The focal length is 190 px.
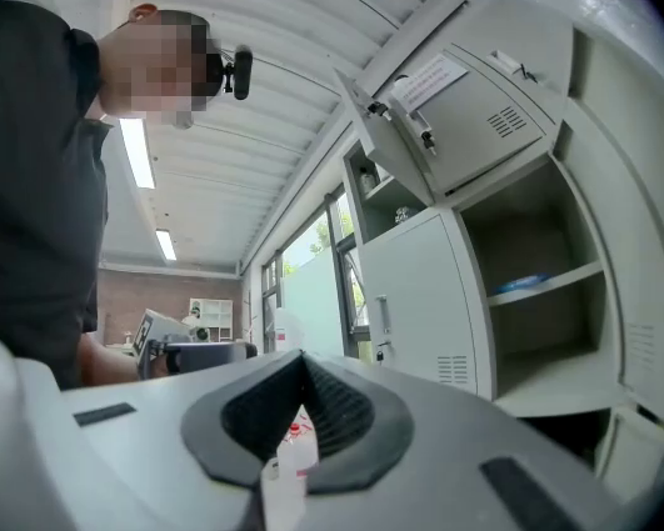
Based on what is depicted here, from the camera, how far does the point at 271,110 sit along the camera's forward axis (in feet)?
4.414

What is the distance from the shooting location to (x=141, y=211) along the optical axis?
1.760 meters

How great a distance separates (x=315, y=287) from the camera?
228.8 cm

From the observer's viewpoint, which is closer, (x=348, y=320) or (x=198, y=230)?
(x=348, y=320)

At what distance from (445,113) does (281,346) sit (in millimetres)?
1664

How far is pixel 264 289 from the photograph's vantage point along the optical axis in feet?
12.851

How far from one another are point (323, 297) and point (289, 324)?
652 mm

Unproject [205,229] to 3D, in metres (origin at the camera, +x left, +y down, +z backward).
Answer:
(2.172, -0.634, -2.834)

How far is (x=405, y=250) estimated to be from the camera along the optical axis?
1.613 ft

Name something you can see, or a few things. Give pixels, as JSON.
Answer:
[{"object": "red-capped bottle", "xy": [289, 441]}]

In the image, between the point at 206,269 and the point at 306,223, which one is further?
the point at 206,269

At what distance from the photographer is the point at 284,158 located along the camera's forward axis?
1881 mm

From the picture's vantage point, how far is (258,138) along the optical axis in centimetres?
156.8

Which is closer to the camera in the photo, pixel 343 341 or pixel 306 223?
pixel 343 341

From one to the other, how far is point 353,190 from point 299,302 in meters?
2.130

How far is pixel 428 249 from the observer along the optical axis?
1.444ft

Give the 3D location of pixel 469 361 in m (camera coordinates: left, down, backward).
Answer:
(-0.290, 0.198, -0.334)

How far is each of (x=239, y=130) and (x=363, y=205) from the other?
161.9cm
